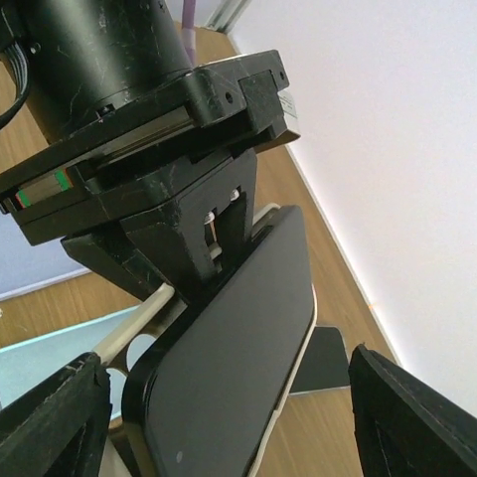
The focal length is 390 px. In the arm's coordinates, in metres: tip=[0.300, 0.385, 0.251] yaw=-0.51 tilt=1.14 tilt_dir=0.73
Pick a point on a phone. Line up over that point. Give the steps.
Phone: at (323, 370)
Going straight down, the gripper lands at: (193, 387)
Gap right in the picture ≈ 0.285 m
Gap up in the picture ≈ 0.089 m
Picture right, in the arm's axes = (cos(yaw), sin(yaw)) = (cos(-0.51), sin(-0.51)) = (0.873, -0.488)
Picture up, in the arm's axes = (-sin(yaw), cos(yaw)) = (0.488, 0.873)
Move = gap right × picture right + gap up × picture up = 0.285 × (0.873, -0.488) + 0.089 × (0.488, 0.873) = (0.292, -0.061) m
Target = tip + move = (0.300, 0.385) + (0.292, -0.061) = (0.592, 0.324) m
Distance to move = √(0.292² + (-0.061)²) = 0.298 m
Already lined up (within 0.02 m)? 0.298 ≥ 0.02, so no
